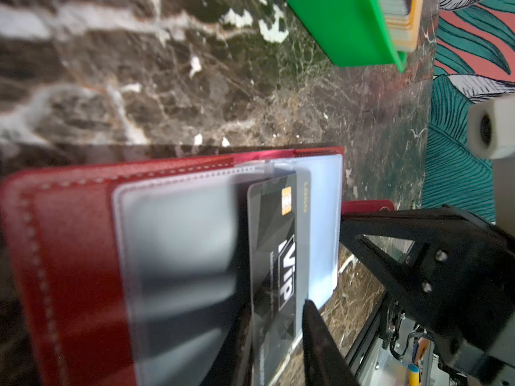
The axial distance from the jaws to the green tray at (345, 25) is 7 centimeters.
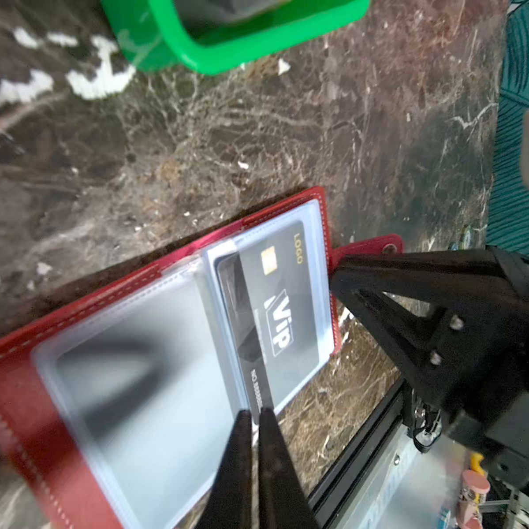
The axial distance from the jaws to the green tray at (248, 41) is 3 centimeters.
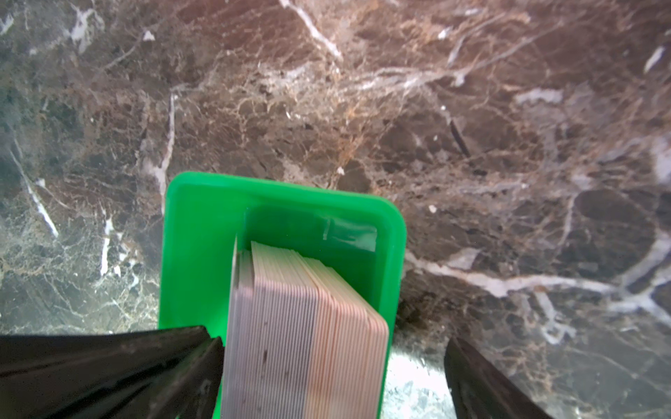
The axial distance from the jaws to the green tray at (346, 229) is 4 centimeters.
